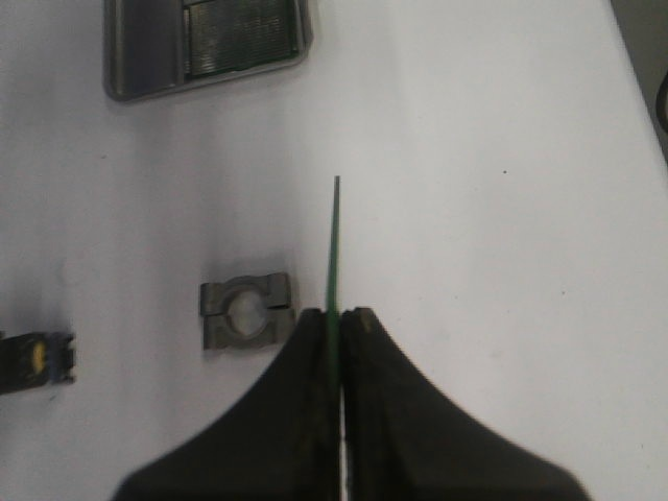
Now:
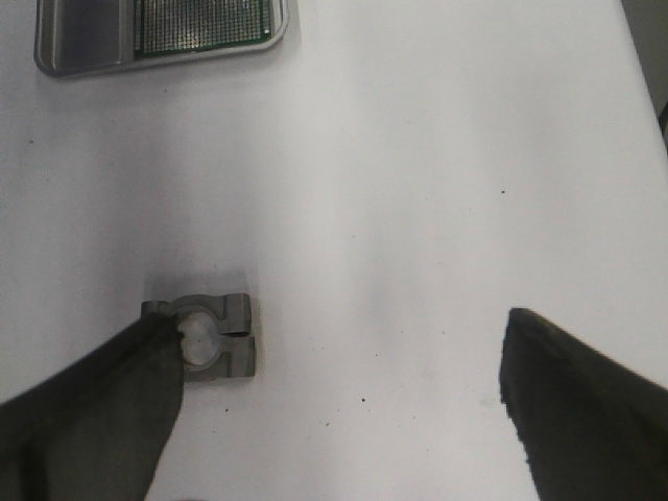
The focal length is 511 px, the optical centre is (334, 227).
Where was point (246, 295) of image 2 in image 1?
[286, 274]
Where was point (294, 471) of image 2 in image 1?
hidden
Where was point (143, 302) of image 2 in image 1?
[201, 284]
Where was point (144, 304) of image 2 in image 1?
[202, 286]
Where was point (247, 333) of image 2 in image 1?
[288, 306]
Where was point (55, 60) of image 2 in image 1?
[121, 86]
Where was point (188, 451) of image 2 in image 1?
hidden
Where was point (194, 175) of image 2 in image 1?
[239, 176]
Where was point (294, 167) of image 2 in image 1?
[323, 164]
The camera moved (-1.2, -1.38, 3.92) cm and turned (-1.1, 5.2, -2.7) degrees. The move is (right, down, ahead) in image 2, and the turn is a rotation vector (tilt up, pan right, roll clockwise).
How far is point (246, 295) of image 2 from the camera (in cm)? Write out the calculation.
Same point in image 1: (286, 274)
Lens distortion: small
Without the rotation = (286, 274) rotated by (1.1, -5.2, 2.7) degrees = (237, 261)
Shift in y = 261 - 295 = -34 px
Pixels from centre = 261 - 227 = 34 px
Depth = (focal length × move down - pixels from centre × move ahead) / shift = (511 × (-1.38) - 34 × 3.92) / (-34) = (-705.18 - 133.28) / (-34) = -838.46 / (-34) = 24.7 cm
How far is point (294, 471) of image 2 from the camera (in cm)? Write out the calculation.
Same point in image 1: hidden, so can't triangulate
Depth by eye ≈ 23.5 cm
